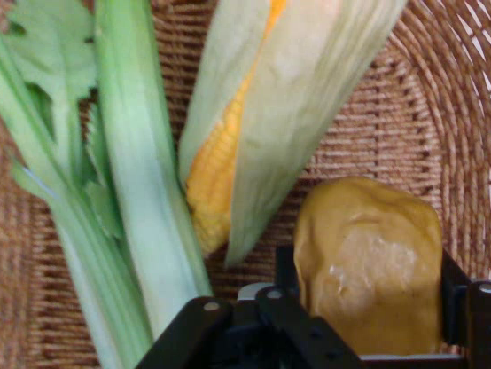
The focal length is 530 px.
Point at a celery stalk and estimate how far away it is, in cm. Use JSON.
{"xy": [140, 177], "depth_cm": 19.1}
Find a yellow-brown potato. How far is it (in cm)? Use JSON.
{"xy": [370, 266], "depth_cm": 16.1}
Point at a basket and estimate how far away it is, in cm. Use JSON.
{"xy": [486, 106], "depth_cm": 21.3}
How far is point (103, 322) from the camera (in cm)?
20.0
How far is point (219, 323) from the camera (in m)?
0.134
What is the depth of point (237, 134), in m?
0.172
